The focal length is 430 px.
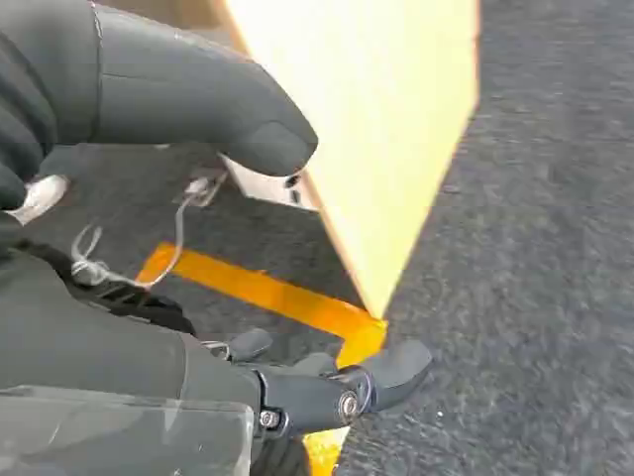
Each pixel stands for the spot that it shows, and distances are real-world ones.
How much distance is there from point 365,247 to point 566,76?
1.975ft

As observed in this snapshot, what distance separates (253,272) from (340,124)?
428 mm

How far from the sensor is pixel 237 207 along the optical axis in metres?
0.935

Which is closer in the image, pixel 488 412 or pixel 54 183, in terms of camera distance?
pixel 488 412

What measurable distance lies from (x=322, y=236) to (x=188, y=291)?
288 mm

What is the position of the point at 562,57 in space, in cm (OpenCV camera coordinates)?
(50.4, -37.2, 87.6)

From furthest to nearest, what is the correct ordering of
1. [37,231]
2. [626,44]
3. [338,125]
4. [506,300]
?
[37,231] → [626,44] → [506,300] → [338,125]

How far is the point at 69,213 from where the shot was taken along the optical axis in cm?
109.9

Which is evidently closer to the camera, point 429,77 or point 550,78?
point 429,77

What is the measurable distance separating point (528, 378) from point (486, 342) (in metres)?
0.070

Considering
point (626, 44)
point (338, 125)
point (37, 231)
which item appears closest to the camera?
point (338, 125)

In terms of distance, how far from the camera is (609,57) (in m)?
0.837

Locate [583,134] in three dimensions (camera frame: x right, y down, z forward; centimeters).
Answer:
(47.7, -18.5, 76.0)

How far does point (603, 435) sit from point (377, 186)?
1.347 ft

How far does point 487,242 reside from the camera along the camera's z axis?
0.705 metres

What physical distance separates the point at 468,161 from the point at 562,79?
10.40 inches

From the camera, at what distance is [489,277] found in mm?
670

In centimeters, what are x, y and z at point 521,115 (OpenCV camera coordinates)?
(39.6, -23.7, 82.7)

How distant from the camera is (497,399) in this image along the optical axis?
571mm

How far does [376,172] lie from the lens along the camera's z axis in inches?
22.35

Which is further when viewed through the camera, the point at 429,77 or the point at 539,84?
the point at 539,84

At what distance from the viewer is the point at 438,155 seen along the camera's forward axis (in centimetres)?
75.2

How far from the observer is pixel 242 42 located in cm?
33.4
